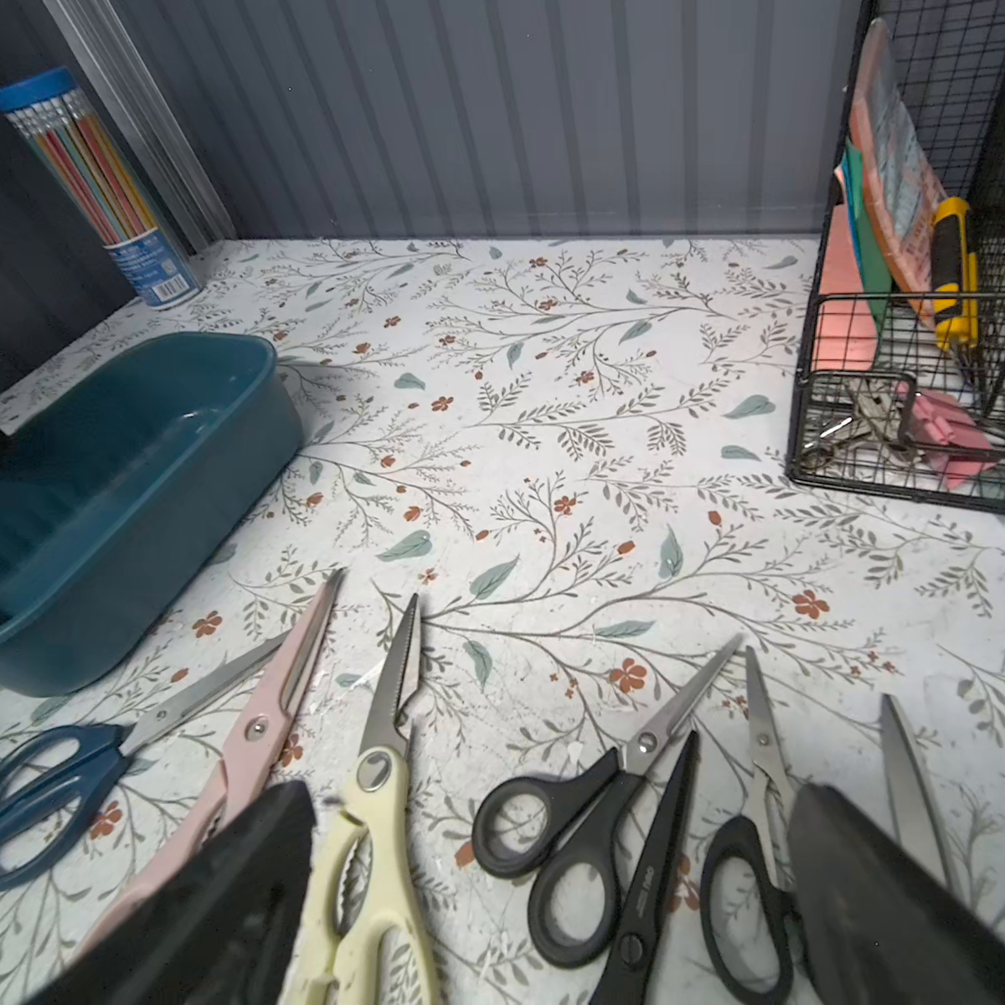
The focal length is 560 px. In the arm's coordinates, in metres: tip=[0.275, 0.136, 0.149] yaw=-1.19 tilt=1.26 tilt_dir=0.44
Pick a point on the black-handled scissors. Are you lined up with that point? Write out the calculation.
Black-handled scissors: at (600, 783)
Where the gripper would land if lowered straight down: (633, 957)
Offset right in the image ≈ -0.009 m
Offset up in the image ≈ 0.052 m
Image right, in the arm's axes = (cos(yaw), sin(yaw)) = (cos(-1.19), sin(-1.19)) = (0.372, -0.928)
Image up, in the arm's axes = (-sin(yaw), cos(yaw)) = (0.928, 0.372)
Move = offset right × image right + offset up × image up = -0.009 × (0.372, -0.928) + 0.052 × (0.928, 0.372) = (0.045, 0.028) m
New position = tip + move = (0.275, 0.136) + (0.045, 0.028) = (0.320, 0.164) m
Length of the move = √(0.045² + 0.028²) = 0.053 m
Lined up (within 0.02 m)? 0.053 ≥ 0.02, so no
